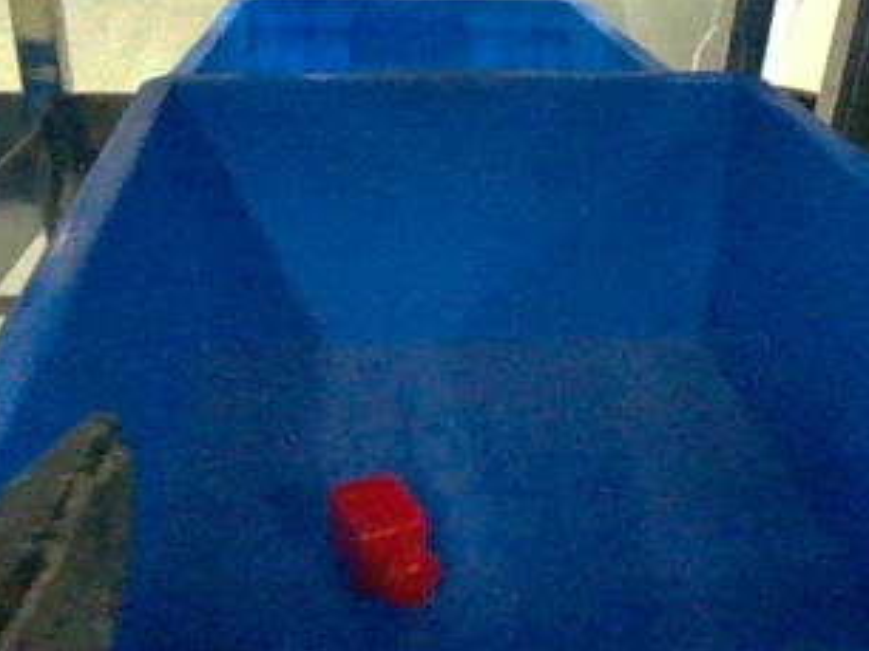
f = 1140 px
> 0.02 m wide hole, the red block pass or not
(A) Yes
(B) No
(B)
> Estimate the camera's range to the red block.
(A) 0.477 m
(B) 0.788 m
(A)
